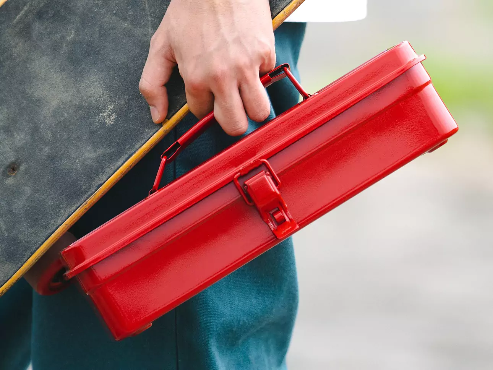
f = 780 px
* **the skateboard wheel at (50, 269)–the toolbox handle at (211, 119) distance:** 6.6 in
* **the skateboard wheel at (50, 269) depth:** 23.3 in
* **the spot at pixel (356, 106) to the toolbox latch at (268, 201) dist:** 3.6 in
